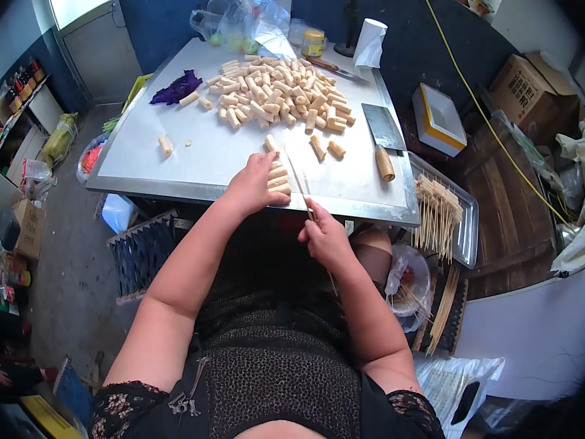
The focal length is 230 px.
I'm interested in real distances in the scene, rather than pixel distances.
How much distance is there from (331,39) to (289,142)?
2.035ft

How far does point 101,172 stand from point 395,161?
2.559 feet

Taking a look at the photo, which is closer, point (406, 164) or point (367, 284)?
point (367, 284)

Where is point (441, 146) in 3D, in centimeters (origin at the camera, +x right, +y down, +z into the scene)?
(69.2, -33.1, 83.5)

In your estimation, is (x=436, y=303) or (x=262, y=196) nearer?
(x=262, y=196)

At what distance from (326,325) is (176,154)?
52.4 centimetres

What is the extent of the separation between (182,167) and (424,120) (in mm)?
994

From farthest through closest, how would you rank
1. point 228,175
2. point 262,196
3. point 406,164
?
point 406,164 > point 228,175 > point 262,196

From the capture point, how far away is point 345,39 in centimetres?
68.7

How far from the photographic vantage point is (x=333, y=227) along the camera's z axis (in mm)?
378

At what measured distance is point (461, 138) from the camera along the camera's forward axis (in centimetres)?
78.6

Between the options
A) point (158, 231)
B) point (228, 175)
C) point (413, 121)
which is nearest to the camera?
point (228, 175)

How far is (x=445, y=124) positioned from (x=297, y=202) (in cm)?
106.8

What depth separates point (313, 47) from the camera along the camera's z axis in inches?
24.22

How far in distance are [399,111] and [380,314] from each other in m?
0.974

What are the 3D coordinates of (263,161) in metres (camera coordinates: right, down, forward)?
(-0.053, -0.109, 0.411)

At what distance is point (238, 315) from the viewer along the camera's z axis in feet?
1.477

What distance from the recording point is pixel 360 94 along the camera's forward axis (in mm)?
611

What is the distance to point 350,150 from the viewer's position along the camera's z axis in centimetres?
53.5

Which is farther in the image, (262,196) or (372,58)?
(372,58)

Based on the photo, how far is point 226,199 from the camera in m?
0.352

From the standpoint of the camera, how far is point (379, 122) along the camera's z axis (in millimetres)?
559

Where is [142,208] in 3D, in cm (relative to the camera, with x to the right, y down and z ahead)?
(-55.6, -3.6, 70.2)
